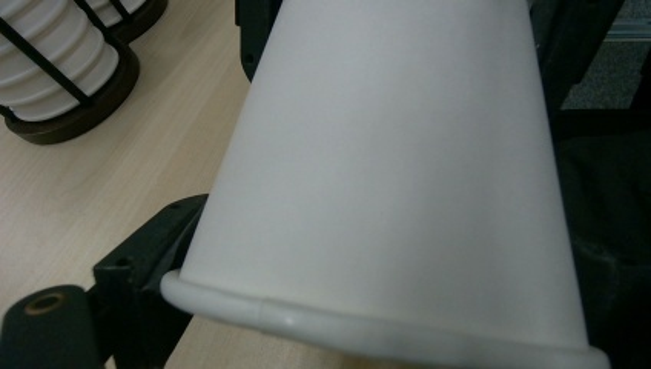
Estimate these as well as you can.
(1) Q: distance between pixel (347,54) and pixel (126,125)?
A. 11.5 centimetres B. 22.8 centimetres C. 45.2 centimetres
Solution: B
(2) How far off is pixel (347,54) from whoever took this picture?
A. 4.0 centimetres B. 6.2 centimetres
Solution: B
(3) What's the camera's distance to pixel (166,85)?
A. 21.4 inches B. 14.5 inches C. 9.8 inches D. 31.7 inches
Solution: C
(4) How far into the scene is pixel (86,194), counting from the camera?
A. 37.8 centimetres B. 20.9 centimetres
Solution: B
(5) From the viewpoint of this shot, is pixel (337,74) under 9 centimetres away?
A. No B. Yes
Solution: B
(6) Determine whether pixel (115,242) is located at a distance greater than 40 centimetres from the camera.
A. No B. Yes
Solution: A
